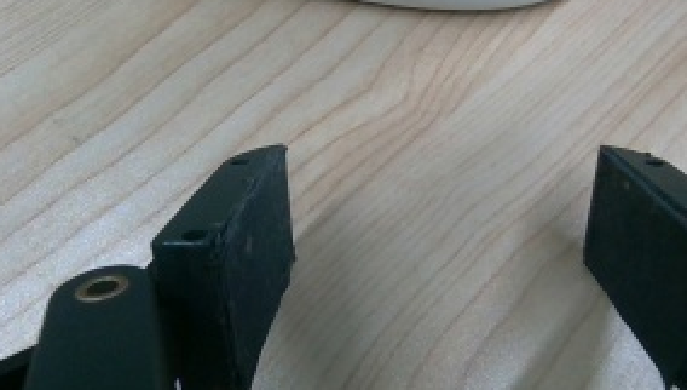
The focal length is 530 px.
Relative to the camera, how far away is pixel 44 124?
0.129 m

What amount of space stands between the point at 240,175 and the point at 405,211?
3.9 centimetres

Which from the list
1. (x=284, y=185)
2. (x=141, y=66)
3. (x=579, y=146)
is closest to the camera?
(x=284, y=185)

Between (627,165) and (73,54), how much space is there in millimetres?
129

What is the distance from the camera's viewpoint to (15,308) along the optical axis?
109 mm

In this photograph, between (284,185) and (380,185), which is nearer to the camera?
(284,185)

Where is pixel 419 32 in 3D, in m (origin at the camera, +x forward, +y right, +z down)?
(0.132, 0.020, -0.041)

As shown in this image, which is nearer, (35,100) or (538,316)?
(538,316)

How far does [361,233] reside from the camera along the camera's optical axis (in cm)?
10.9

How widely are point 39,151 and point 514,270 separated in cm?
10.7

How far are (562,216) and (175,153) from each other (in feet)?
0.280

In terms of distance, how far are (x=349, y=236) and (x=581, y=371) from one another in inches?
2.04

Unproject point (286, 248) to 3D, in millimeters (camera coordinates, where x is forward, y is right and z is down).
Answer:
(100, -10, 10)

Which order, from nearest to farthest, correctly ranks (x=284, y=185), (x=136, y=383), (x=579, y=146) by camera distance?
(x=136, y=383) < (x=284, y=185) < (x=579, y=146)

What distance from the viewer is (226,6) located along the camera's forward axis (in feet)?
0.463

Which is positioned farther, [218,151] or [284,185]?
[218,151]

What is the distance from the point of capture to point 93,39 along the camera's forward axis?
14.0 centimetres

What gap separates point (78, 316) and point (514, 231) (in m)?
0.078

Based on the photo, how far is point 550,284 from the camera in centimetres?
10.0

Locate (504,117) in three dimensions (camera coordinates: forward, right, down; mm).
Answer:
(118, 37, -18)

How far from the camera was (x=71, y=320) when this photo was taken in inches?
2.53

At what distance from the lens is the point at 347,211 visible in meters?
0.111

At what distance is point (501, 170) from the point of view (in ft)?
0.368
